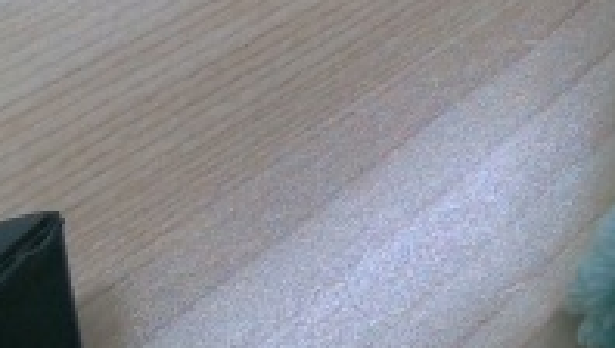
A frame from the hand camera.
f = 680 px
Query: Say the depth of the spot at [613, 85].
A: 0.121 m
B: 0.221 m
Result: A
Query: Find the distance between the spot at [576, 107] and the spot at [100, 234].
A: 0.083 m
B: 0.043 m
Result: A
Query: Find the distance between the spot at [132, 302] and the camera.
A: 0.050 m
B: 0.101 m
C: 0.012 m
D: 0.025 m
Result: B
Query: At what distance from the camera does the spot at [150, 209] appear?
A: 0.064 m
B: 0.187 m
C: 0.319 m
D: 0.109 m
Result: D
